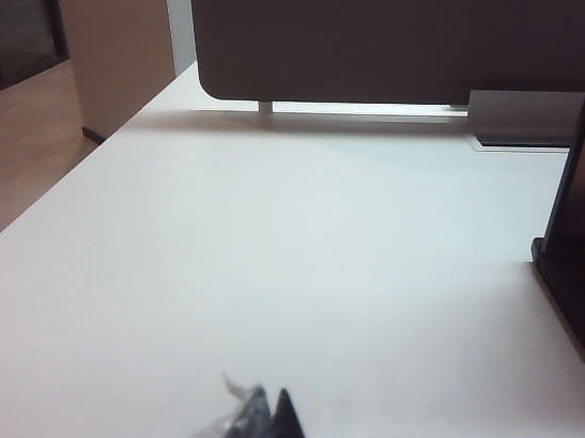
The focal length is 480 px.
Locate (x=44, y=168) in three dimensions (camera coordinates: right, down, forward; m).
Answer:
(-1.324, -0.273, 2.676)

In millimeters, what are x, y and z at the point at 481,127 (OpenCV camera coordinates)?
(295, -143, 744)

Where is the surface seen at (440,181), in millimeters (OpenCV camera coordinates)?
(176, -45, 570)

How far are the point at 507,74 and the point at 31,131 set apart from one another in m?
3.196

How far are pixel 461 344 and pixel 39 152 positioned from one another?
3.040 meters

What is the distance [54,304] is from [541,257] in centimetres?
38.3

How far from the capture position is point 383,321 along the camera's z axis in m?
0.353

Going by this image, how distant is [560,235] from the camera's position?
0.375 meters

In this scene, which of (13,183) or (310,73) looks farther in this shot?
(13,183)

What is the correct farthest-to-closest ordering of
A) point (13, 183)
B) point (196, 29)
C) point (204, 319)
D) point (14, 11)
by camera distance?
1. point (14, 11)
2. point (13, 183)
3. point (196, 29)
4. point (204, 319)

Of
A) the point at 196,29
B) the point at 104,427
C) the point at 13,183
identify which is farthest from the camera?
the point at 13,183

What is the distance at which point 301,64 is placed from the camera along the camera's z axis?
2.411ft

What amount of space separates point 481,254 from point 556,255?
0.205 feet

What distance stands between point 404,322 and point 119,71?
91.98 inches

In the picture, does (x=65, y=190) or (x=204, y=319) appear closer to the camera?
(x=204, y=319)

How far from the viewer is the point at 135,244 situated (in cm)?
45.2

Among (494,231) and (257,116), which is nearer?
(494,231)

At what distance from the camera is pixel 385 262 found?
0.420 meters

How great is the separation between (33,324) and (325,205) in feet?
0.932

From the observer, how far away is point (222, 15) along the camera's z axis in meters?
0.702

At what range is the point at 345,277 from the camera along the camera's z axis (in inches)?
15.82

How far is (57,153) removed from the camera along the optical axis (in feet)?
9.408

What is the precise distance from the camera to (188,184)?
1.850 ft
